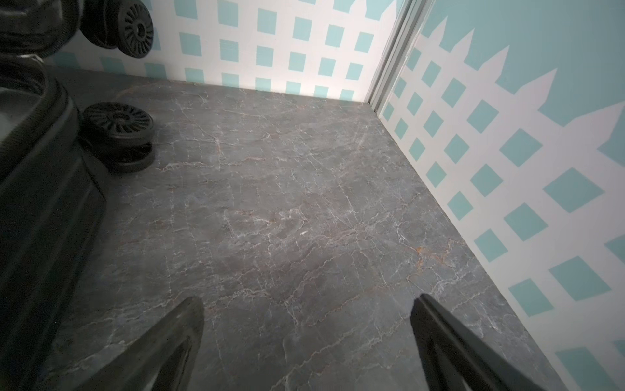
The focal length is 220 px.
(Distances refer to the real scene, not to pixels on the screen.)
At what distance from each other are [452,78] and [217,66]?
0.391 m

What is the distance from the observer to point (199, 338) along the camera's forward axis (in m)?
0.095

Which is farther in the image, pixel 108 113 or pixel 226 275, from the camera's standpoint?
pixel 108 113

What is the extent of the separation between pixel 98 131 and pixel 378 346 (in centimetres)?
29.1

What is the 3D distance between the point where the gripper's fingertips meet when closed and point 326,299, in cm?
10.0

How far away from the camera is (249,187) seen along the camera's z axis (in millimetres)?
249

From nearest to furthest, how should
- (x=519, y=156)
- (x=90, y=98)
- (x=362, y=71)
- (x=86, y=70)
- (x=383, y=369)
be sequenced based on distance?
(x=383, y=369), (x=519, y=156), (x=90, y=98), (x=86, y=70), (x=362, y=71)

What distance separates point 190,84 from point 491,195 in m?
0.471

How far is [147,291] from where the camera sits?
0.530 feet

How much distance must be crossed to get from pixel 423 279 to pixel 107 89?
0.463m

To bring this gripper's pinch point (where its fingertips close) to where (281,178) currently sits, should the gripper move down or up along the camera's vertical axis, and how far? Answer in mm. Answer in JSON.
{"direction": "up", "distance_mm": 65}

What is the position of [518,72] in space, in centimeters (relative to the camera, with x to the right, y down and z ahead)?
(24.4, -12.7, 25.3)

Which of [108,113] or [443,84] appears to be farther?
[443,84]

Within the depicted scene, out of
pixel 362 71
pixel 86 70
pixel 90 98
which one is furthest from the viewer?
pixel 362 71

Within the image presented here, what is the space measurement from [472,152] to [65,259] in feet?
1.401

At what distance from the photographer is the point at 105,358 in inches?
5.29

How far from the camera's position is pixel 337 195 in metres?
0.272

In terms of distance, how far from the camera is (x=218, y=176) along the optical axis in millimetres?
249

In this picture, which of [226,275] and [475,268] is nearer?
[226,275]

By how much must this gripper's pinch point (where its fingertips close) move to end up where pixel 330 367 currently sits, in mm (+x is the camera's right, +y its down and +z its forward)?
(15, 68, 62)

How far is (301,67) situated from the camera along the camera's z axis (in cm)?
42.4

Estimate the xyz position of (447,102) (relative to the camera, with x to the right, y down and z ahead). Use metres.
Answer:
(0.219, -0.129, 0.343)

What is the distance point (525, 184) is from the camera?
0.249m

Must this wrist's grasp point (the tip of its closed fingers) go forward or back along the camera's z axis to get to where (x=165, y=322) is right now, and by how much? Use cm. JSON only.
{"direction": "back", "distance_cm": 2.1}

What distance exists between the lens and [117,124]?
20.2 cm

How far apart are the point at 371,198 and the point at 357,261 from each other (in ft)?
0.300

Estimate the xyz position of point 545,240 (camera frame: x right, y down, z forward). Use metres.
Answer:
(0.253, 0.050, 0.233)
